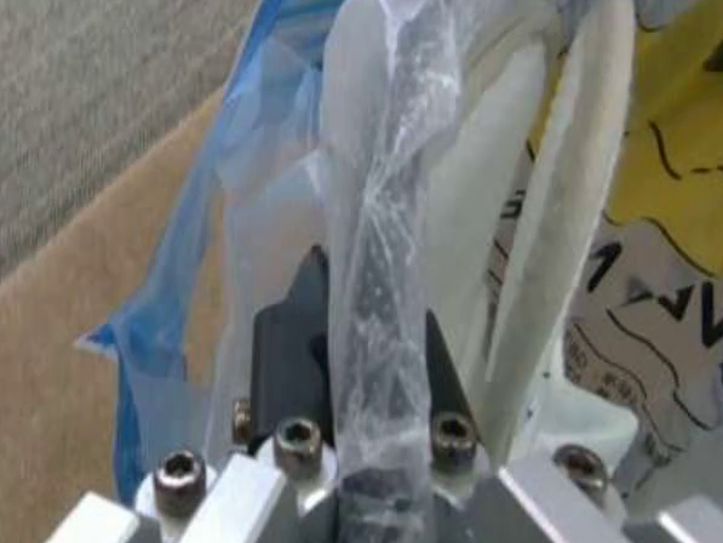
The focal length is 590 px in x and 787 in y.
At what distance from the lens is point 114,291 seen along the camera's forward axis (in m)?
0.475

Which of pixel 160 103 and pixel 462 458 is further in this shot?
pixel 160 103

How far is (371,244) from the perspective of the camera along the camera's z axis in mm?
103

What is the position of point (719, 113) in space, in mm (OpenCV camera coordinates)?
(108, -36, 199)

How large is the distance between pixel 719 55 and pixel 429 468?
0.490 feet

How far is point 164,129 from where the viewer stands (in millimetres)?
562

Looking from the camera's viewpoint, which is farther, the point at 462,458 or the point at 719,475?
the point at 719,475

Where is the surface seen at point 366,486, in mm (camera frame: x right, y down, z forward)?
(1, 25, 93)

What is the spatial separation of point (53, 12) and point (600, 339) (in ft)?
1.916

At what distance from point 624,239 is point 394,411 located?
6.65 inches

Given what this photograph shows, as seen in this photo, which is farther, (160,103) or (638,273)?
(160,103)

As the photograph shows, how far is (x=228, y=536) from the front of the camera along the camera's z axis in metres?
0.075

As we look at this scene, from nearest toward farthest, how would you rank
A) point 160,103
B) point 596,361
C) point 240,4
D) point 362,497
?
point 362,497 < point 596,361 < point 160,103 < point 240,4

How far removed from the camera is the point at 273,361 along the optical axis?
11.3 cm

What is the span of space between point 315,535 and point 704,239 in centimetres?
18.0

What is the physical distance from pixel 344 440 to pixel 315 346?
23 mm

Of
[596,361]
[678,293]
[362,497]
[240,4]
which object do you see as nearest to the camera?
[362,497]

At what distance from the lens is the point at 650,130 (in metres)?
0.211

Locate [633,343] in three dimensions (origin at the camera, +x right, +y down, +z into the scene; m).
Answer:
(0.107, 0.022, 0.254)

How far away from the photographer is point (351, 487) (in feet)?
0.309

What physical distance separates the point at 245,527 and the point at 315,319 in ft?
0.160

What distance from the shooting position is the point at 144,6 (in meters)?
0.626

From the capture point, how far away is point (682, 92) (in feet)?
0.658
